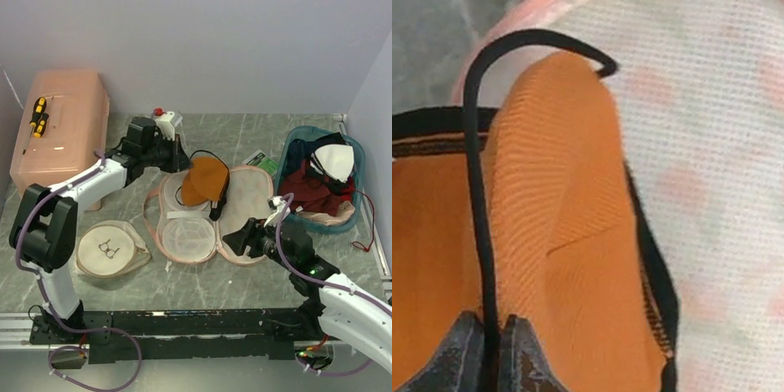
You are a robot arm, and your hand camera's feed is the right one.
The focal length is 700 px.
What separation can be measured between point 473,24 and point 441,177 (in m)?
0.14

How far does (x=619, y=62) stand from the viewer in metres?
0.31

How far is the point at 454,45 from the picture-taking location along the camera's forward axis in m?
0.32

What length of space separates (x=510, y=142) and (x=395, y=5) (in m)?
0.18

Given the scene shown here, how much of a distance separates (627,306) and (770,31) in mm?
152

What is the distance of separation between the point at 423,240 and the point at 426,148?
1.16 inches

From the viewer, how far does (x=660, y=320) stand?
10.15 inches

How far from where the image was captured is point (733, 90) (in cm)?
31.1

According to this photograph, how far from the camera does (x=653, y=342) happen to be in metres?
0.25

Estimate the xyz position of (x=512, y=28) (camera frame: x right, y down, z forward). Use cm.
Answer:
(-3.1, -6.8, 28.8)

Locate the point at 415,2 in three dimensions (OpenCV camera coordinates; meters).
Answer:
(-0.076, -0.085, 0.308)

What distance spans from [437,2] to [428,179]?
135 mm

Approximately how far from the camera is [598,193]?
21.1 cm

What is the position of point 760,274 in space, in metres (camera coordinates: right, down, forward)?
(0.077, 0.036, 0.321)

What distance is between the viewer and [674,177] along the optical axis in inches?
12.01

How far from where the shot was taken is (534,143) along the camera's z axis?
0.17 m

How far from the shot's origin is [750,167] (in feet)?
1.03
